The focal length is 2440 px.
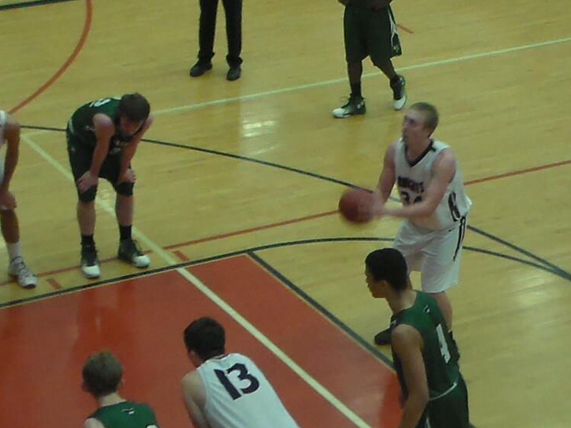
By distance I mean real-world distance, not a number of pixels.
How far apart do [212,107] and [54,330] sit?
7.11 m

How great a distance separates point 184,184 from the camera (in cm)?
1959

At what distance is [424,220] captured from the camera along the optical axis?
14.1 metres

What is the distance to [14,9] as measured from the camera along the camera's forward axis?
88.1ft

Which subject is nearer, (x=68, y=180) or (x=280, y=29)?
(x=68, y=180)

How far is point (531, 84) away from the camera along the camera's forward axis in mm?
23644

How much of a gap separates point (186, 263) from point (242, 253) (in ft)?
1.53

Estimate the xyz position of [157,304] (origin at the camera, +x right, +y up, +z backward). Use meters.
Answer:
(-0.85, -0.60, -16.25)

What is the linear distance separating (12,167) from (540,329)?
3.57 m

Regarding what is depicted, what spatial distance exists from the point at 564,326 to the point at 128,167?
311cm

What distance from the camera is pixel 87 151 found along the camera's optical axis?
16.4 meters

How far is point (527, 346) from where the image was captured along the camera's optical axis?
15523 millimetres

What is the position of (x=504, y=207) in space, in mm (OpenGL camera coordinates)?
(1702, 48, -18985)

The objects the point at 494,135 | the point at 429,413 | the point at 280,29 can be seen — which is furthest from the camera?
the point at 280,29

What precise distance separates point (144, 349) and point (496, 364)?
2.19 metres

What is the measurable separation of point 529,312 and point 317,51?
9326mm

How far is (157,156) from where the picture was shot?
20508 millimetres

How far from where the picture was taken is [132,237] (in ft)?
58.3

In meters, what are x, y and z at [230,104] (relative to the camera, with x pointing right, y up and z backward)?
(-0.51, 1.01, -22.64)

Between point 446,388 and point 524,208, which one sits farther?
point 524,208

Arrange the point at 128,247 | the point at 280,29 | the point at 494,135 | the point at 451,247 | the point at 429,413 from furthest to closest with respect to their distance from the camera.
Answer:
the point at 280,29, the point at 494,135, the point at 128,247, the point at 451,247, the point at 429,413

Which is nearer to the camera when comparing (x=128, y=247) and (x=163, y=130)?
(x=128, y=247)

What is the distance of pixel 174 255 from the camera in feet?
57.4
